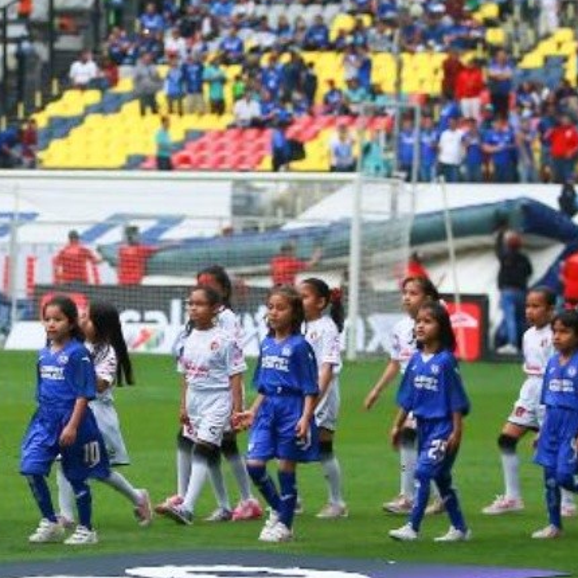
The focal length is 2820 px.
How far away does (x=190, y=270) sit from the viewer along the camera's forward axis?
3951 cm

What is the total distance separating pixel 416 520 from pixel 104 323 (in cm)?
242

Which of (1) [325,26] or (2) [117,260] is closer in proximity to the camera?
(2) [117,260]

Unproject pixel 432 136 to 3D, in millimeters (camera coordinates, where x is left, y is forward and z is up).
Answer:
(-2383, 46992, 2541)

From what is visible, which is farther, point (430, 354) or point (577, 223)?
point (577, 223)

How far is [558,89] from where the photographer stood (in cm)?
4778

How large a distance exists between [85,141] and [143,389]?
1888 centimetres

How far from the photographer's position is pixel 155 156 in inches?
1940

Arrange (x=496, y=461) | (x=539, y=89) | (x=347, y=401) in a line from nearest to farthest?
1. (x=496, y=461)
2. (x=347, y=401)
3. (x=539, y=89)

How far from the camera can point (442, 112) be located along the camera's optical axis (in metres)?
47.4

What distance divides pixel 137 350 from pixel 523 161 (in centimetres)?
977

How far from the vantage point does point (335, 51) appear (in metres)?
52.9

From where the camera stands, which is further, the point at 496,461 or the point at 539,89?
the point at 539,89

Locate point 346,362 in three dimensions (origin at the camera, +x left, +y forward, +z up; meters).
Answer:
(-0.75, 37.25, -0.97)

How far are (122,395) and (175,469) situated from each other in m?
8.93

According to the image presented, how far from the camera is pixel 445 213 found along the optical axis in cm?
3934

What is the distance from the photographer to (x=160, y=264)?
39.6 m

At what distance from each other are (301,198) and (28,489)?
67.3ft

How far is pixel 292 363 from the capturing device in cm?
1767

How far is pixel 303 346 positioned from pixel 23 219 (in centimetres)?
2463

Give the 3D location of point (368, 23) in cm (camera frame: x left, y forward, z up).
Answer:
(-152, 5366, 505)

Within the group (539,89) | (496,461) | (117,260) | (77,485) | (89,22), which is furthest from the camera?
(89,22)

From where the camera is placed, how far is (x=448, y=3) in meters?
53.0
